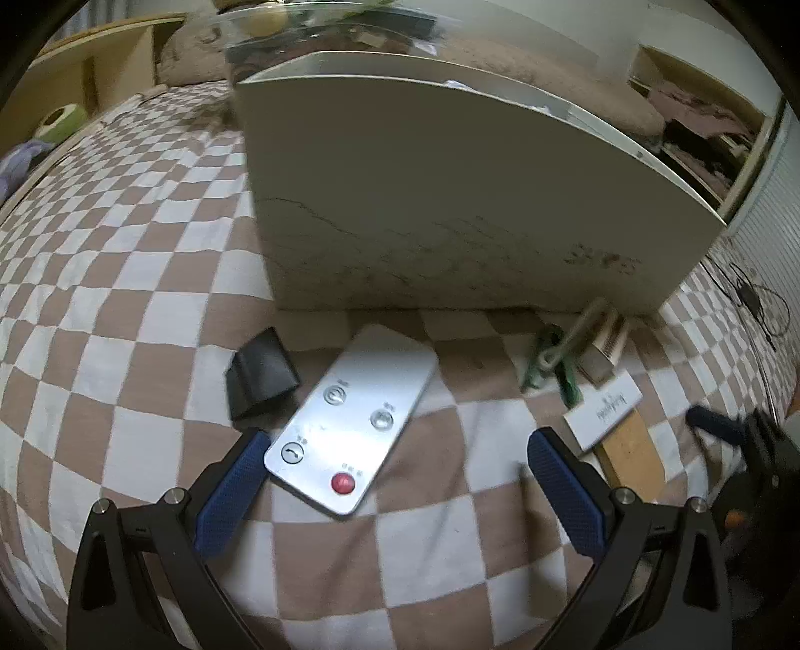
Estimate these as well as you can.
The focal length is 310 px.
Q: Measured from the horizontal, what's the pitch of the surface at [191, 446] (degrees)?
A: 0 degrees
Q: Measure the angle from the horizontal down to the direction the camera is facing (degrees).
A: 50 degrees
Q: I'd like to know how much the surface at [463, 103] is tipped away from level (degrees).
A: 88 degrees
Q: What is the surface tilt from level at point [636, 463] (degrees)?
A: 4 degrees
